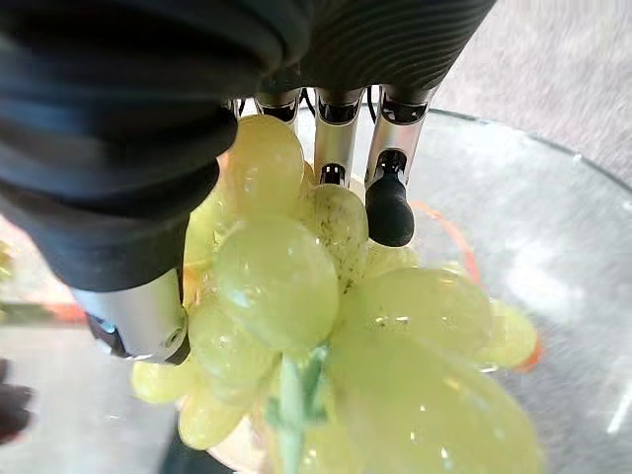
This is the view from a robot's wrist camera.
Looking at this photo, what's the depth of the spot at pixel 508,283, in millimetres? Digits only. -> 198
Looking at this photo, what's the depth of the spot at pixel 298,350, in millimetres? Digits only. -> 84
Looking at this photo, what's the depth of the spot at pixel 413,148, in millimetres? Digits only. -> 130
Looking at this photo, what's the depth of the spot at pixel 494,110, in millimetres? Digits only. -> 576
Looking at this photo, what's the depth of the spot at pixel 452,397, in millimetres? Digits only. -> 66
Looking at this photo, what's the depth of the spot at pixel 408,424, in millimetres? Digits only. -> 67
